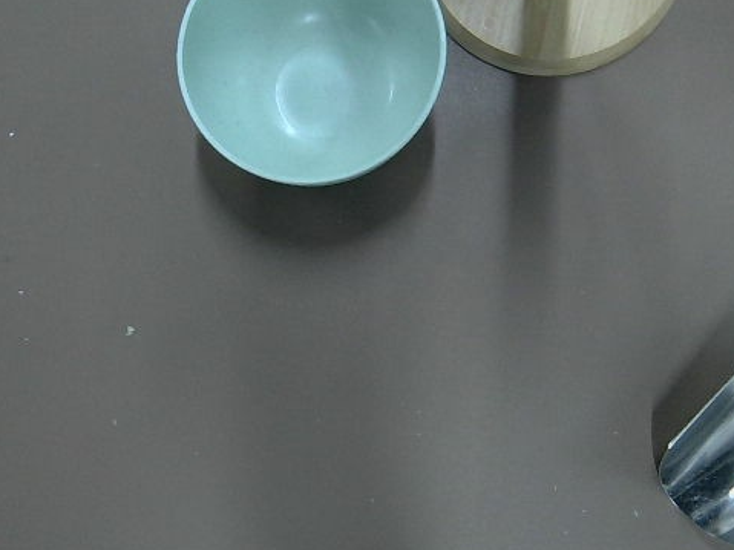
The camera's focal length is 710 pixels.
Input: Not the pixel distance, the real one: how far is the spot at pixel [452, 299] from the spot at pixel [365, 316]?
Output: I get 49 mm.
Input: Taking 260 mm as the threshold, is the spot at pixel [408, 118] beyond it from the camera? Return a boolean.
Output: true
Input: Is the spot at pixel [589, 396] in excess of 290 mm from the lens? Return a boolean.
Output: true
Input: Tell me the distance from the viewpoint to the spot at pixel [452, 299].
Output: Maybe 392 mm.
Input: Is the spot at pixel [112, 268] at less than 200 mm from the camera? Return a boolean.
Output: false
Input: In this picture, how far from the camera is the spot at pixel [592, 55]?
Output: I'd estimate 393 mm.
